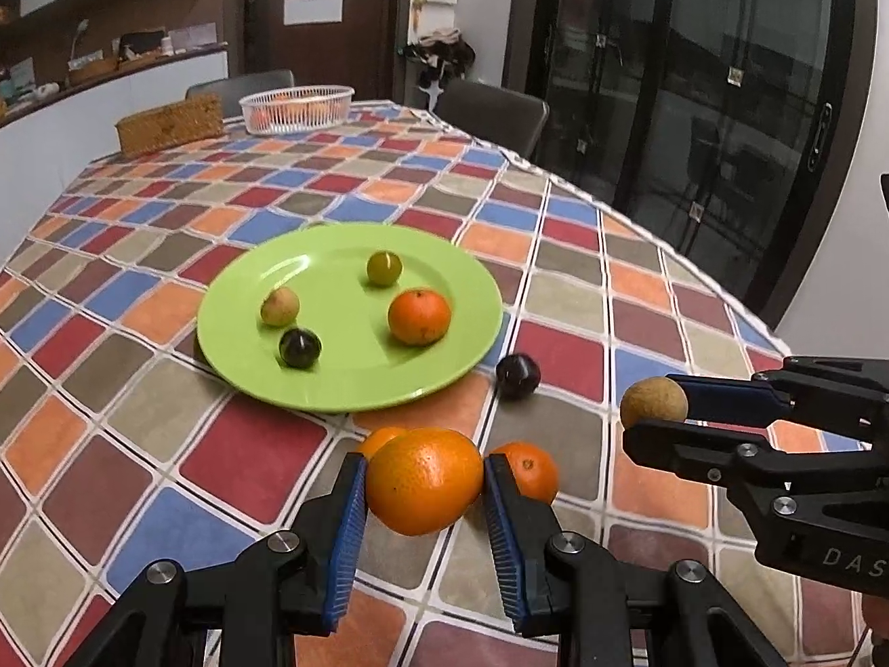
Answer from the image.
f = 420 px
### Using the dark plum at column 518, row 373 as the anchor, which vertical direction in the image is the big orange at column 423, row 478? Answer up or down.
down

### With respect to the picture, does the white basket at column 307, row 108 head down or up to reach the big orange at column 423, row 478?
down

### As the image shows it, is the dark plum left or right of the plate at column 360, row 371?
right

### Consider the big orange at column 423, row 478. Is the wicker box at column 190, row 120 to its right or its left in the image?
left

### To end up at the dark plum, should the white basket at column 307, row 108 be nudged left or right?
right

